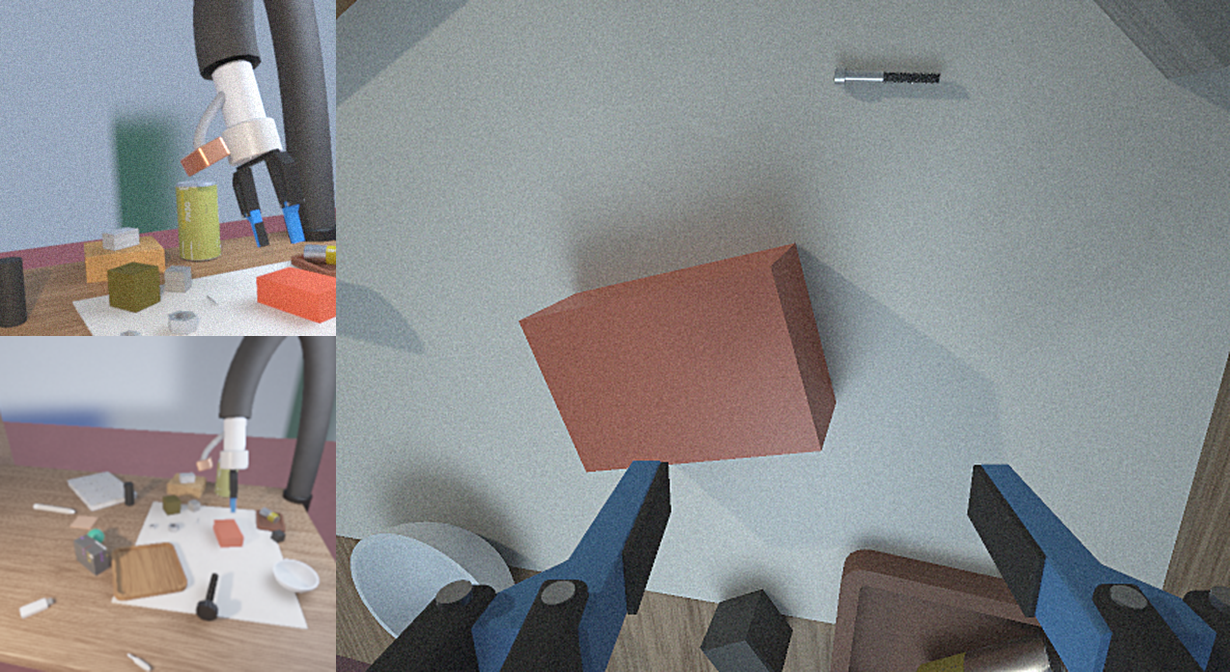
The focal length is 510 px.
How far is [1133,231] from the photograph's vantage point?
0.438 ft

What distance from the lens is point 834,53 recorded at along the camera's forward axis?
135mm

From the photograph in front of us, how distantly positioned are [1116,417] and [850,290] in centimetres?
8.7

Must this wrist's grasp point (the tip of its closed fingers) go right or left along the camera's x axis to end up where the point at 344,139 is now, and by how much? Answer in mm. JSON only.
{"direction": "left", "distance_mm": 165}

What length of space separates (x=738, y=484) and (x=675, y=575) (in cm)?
6.3

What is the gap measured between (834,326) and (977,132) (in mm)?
68

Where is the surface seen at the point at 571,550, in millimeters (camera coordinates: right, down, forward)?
(-97, 98, 236)

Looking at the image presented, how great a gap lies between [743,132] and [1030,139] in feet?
0.25

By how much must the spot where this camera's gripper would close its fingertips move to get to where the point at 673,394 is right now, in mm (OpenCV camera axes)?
(-41, -18, 34)

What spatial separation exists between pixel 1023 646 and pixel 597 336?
0.17m

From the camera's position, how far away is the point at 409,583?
10.10 inches

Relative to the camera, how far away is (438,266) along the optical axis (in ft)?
0.64

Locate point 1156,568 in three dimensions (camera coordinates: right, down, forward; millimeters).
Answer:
(122, 76, 167)

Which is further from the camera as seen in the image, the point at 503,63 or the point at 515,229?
the point at 515,229

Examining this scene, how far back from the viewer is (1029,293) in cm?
14.5

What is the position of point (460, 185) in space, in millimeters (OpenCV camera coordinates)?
(-112, -52, 178)

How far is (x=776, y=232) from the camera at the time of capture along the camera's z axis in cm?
15.7

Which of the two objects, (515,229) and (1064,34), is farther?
(515,229)

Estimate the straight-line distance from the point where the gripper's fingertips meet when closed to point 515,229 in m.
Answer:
0.14

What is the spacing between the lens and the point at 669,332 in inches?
5.72

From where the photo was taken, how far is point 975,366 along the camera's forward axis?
15.7 centimetres

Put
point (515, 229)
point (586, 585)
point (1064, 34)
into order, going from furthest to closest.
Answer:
point (515, 229), point (1064, 34), point (586, 585)

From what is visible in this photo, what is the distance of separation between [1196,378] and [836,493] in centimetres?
11.5

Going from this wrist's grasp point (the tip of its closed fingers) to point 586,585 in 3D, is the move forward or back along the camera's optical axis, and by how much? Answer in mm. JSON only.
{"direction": "back", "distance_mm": 41}

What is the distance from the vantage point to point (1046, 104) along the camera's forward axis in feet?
0.42

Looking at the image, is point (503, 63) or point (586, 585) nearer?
point (586, 585)

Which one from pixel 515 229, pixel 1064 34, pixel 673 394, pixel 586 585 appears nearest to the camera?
pixel 586 585
